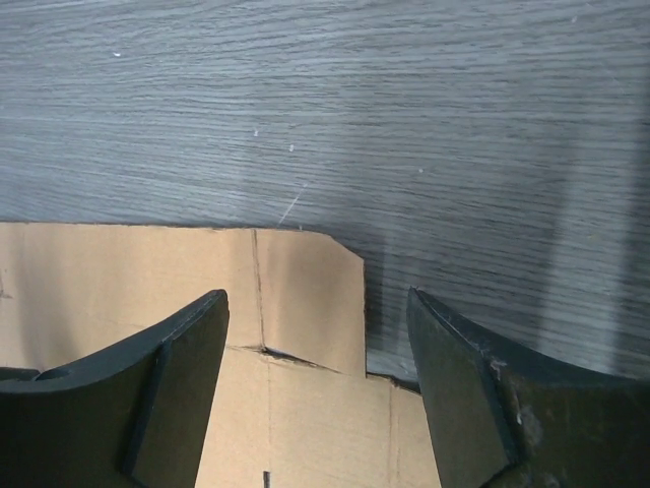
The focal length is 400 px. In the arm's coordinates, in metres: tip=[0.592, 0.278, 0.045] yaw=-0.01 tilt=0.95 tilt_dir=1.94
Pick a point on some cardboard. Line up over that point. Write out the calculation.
Cardboard: pixel (299, 417)
Going straight down, the gripper lands at: (337, 290)
Gap right in the image ~ -0.021 m
Gap up in the image ~ -0.060 m
Image right, in the arm's axes = (cos(yaw), sin(yaw)) = (cos(-0.01), sin(-0.01)) = (1.000, -0.010)
Image up, in the arm's axes = (-sin(yaw), cos(yaw)) = (0.010, 1.000)
Move = gap right * image right + gap up * image up = -0.021 * (1.000, -0.010) + (-0.060) * (0.010, 1.000) = (-0.022, -0.060) m
Goal = tip + move = (0.592, 0.278) + (-0.022, -0.060) = (0.570, 0.218) m
Distance to move = sqrt((-0.022)**2 + (-0.060)**2) = 0.064 m
Lined up before moving (within 0.02 m)? 0.064 >= 0.02, so no
